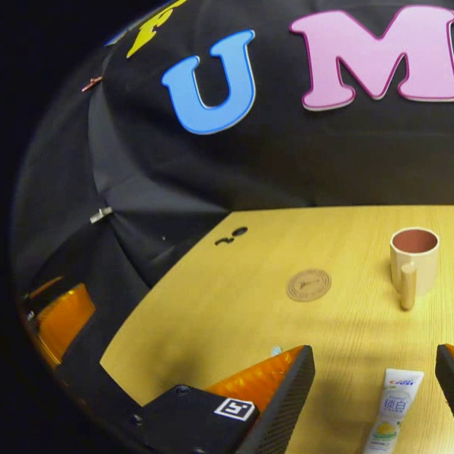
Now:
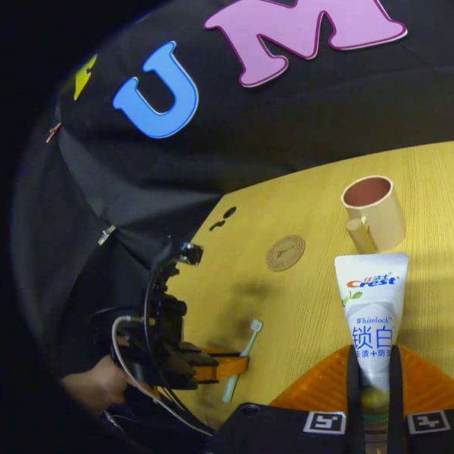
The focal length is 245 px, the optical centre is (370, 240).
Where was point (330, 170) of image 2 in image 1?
[353, 212]
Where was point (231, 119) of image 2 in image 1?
[276, 137]
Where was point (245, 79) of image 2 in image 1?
[308, 100]
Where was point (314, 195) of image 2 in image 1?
[339, 234]
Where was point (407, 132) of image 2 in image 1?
[436, 190]
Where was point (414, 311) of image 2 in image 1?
hidden
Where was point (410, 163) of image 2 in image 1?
[433, 220]
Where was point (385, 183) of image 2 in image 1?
[432, 236]
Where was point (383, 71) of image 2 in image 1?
[435, 130]
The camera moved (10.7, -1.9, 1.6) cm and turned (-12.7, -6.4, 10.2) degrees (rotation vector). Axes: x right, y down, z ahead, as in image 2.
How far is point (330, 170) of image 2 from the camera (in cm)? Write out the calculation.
In image 1: (353, 212)
Lens distortion: too large to triangulate
Estimated depth: about 63.0 cm
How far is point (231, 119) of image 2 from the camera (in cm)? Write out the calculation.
In image 1: (276, 137)
Lens distortion: too large to triangulate
Estimated depth: about 45.7 cm
